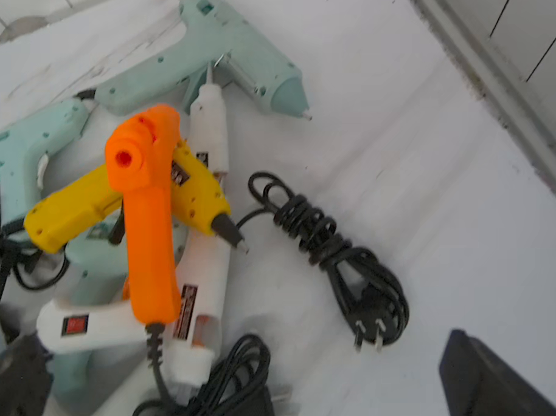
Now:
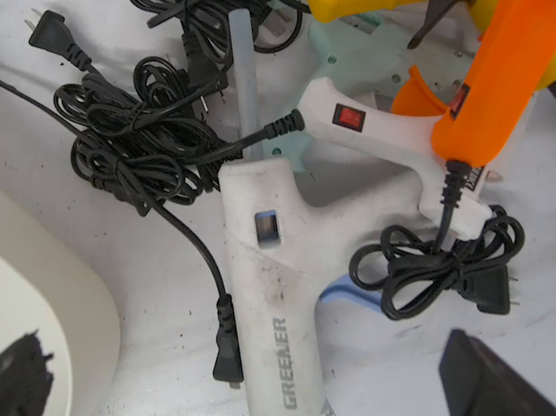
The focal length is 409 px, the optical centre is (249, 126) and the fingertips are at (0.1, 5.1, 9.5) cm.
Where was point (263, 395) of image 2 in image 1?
out of view
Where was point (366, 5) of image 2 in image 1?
[76, 229]
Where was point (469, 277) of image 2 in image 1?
out of view
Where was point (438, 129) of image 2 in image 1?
[133, 304]
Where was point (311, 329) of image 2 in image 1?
out of view
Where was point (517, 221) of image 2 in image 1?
[263, 341]
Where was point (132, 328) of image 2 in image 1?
out of view
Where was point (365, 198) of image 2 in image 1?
[123, 388]
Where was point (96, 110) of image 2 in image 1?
out of view
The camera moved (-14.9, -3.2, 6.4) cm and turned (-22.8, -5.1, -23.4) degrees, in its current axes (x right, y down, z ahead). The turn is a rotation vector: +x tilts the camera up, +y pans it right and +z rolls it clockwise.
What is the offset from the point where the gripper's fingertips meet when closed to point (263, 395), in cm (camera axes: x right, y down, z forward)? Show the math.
Match in image 1: out of view, so can't triangulate
Estimated depth ≈ 20.8 cm
Right of the camera ≈ 0.7 cm
Down from the camera ≈ 12.8 cm
Offset = (right, down, depth) − fingertips = (0.7, 12.8, 20.8) − (0.1, 5.1, 9.5) = (0.6, 7.7, 11.3) cm
Would closing now pinch that exact spot? no
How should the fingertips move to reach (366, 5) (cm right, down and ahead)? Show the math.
Match in image 1: (76, 229)
Lens distortion: small
With the camera's turn undone = (76, 229) rotated by (22.8, 5.1, 23.4) degrees = (122, -1)
Shift in x = 122 − 366 = -244 px
Pixels from centre = 122 − 249 = -127 px
Depth = (focal length × move right − pixels from centre × move ahead) ÷ shift = (409 × (-14.9) − (-127) × 6.4) ÷ (-244) = (-6094.1 − (-812.8)) ÷ (-244) = -5281.3 ÷ (-244) = 21.6 cm
Right of the camera ≈ 6.2 cm
Down from the camera ≈ -6.0 cm
Offset = (right, down, depth) − fingertips = (6.2, -6.0, 21.6) − (0.1, 5.1, 9.5) = (6.1, -11.1, 12.1) cm
Would closing now pinch that exact spot? no
